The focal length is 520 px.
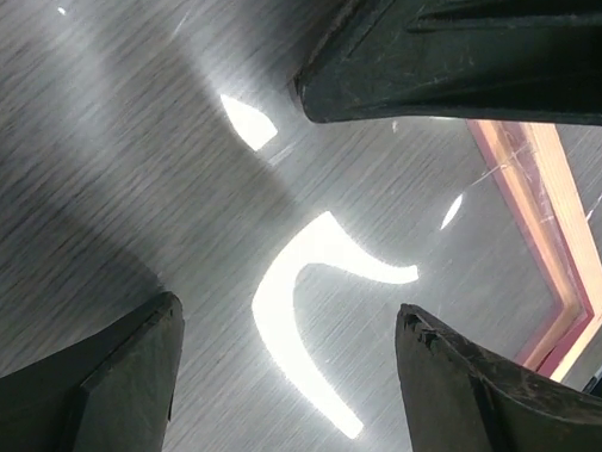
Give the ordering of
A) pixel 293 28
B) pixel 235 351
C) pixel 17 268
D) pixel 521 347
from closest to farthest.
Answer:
1. pixel 17 268
2. pixel 293 28
3. pixel 235 351
4. pixel 521 347

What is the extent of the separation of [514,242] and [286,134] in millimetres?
144

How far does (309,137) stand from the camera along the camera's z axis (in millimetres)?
161

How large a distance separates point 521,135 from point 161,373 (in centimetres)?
17.0

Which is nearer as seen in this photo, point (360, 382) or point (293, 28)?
point (293, 28)

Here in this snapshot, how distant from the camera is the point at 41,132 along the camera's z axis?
0.387 ft

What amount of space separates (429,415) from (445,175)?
0.116 metres

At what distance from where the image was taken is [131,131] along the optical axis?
5.10 inches

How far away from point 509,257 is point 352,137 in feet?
0.400

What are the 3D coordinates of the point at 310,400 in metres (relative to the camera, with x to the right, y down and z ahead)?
(0.004, 0.069, 0.202)

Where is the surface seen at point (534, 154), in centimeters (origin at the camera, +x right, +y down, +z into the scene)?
(10.1, -3.1, 22.4)

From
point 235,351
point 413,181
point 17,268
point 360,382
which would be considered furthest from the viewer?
point 360,382

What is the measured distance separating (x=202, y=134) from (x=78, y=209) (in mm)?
38

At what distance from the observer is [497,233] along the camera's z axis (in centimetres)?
23.6

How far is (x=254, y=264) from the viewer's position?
16.5cm

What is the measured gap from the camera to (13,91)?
0.369ft

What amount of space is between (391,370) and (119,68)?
0.166m

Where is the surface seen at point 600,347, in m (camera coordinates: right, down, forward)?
(0.210, 0.086, 0.358)

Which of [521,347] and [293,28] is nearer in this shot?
[293,28]

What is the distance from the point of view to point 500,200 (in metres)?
0.228

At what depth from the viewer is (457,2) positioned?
4.34 inches

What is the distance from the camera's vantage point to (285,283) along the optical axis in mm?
175
